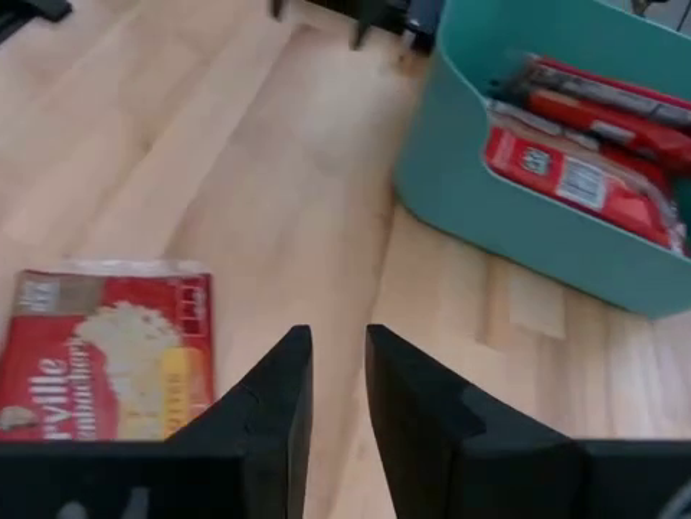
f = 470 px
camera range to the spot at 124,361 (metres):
0.22
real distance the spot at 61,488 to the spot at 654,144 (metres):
0.40
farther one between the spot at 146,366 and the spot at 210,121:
spot at 210,121
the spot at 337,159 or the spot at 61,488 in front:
spot at 61,488
